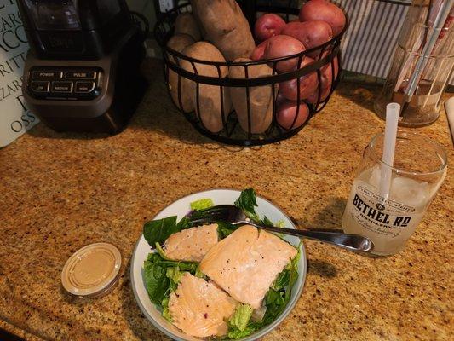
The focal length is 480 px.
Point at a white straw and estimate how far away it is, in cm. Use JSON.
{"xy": [388, 147], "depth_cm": 47.0}
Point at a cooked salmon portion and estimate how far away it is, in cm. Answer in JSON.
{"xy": [247, 263], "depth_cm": 48.3}
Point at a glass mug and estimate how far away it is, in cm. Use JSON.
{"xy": [401, 193], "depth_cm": 49.5}
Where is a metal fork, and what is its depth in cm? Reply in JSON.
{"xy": [315, 235], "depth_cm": 49.6}
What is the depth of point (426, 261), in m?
0.531
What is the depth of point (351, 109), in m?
0.740
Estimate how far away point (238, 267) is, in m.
0.480
